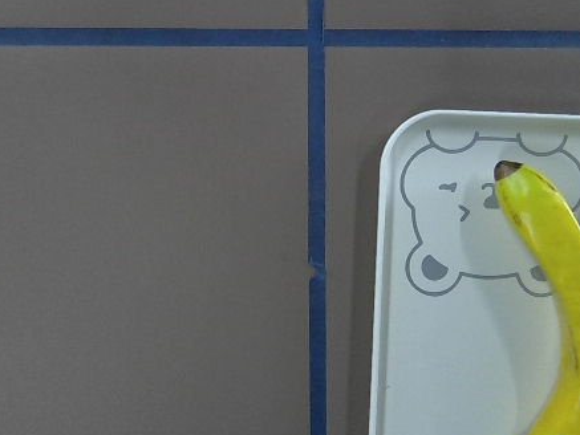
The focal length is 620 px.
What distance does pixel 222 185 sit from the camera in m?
0.358

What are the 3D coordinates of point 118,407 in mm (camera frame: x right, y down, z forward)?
(-101, 112, 369)

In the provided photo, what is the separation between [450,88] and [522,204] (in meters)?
0.079

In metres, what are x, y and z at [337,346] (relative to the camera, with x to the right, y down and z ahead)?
(0.029, 0.077, 0.376)

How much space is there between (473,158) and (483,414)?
0.157 m

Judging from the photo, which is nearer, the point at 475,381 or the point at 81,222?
the point at 81,222

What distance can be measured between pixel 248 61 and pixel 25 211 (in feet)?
0.502

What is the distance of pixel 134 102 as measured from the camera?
34.7 centimetres

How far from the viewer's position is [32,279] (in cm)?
35.5

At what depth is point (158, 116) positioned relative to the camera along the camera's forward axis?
0.349 metres

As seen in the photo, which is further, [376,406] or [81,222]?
[376,406]

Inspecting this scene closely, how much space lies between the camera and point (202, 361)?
37.0 centimetres

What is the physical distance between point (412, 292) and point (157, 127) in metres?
0.179

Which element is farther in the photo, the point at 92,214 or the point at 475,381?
the point at 475,381

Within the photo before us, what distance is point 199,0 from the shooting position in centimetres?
34.3

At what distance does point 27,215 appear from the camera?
1.149ft

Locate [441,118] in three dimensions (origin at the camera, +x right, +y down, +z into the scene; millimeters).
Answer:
(88, -58, 358)

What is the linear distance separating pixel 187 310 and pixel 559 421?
22.7 cm

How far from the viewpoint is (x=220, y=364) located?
0.371m

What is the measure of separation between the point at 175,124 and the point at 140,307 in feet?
0.357

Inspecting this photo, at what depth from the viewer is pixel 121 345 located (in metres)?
0.365
